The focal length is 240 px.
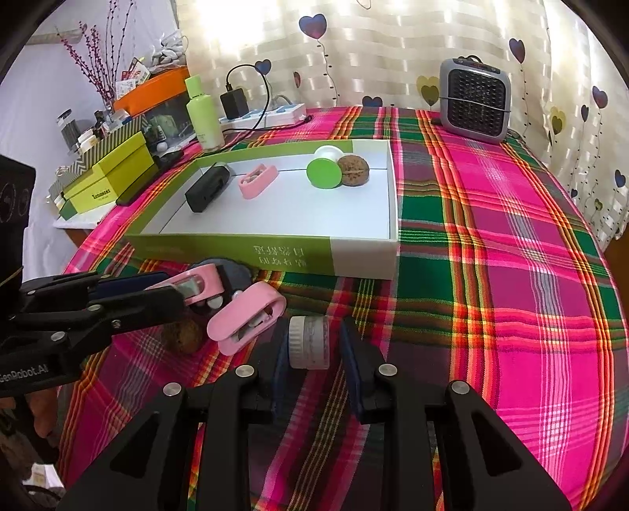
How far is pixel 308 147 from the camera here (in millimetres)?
236

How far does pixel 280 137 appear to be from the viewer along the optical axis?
13.97 inches

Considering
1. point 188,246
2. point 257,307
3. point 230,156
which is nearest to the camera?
point 257,307

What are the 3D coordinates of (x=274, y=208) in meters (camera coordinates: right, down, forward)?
(-0.035, -0.051, 0.218)

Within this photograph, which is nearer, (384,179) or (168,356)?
(168,356)

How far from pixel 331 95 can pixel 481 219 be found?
0.470 meters

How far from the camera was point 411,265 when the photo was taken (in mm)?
153

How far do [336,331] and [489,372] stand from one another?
93 millimetres

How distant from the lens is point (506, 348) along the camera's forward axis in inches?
3.96

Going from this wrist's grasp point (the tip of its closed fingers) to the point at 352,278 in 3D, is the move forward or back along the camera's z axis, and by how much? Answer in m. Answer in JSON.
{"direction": "forward", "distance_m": 0.025}

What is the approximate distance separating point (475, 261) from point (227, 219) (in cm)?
21.8

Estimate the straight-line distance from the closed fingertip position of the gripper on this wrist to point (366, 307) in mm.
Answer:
34

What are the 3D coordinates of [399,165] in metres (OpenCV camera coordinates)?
(0.097, -0.109, 0.241)

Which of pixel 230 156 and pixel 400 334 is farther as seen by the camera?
pixel 230 156

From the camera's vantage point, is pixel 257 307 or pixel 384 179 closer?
pixel 257 307

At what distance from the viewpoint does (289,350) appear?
10.8 centimetres

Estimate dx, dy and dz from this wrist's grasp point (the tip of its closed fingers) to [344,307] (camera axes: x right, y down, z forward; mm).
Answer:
(18, -11, 13)

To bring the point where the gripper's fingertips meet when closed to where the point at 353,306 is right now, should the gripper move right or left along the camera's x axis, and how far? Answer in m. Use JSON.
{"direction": "right", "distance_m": 0.023}

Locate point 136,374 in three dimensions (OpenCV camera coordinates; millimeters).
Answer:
(-129, 81, 128)

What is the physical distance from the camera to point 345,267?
14.7 cm

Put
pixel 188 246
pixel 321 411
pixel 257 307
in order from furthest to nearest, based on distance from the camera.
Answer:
1. pixel 188 246
2. pixel 257 307
3. pixel 321 411

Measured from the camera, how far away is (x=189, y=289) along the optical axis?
0.123m

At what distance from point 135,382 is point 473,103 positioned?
0.500 meters

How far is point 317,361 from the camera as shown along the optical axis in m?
0.112

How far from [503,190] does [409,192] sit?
4.63 inches

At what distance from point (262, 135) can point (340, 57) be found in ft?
0.865

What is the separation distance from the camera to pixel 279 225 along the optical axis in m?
0.202
